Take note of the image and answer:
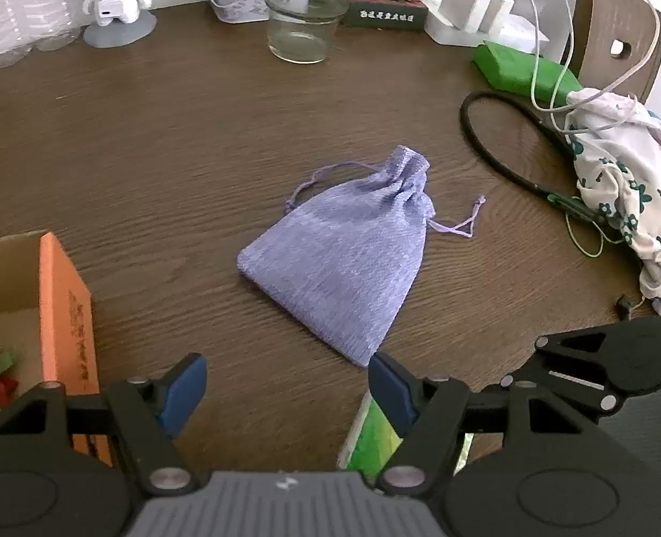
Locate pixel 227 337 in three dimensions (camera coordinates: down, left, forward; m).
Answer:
(0.040, 0.058, 0.221)

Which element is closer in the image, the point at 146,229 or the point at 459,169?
the point at 146,229

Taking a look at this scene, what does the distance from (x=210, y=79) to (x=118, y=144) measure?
10.6 centimetres

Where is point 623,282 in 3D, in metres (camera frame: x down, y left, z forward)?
(0.015, -0.285, 0.312)

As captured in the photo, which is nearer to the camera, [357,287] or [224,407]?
[224,407]

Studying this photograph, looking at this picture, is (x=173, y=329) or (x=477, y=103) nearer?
(x=173, y=329)

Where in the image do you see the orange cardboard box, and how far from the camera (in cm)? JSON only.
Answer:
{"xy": [68, 314], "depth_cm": 15.9}

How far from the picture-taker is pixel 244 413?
20.4 cm

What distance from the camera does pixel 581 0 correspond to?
0.381 metres

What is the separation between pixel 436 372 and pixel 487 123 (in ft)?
0.859

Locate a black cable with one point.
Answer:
(487, 155)

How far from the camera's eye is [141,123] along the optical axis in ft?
0.925

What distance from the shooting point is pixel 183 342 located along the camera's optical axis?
21.5cm

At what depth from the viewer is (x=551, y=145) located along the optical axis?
37.7 cm

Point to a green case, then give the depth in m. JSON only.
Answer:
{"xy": [525, 75], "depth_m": 0.388}

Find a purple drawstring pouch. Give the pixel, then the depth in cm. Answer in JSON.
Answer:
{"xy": [346, 267], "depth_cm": 22.6}

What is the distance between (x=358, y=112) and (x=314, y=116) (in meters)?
0.041

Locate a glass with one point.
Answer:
[310,1]

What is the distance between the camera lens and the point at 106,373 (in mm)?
196

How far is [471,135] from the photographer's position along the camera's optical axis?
0.342m

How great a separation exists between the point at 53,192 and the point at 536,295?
14.59 inches

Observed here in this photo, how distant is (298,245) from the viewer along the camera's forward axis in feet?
0.756
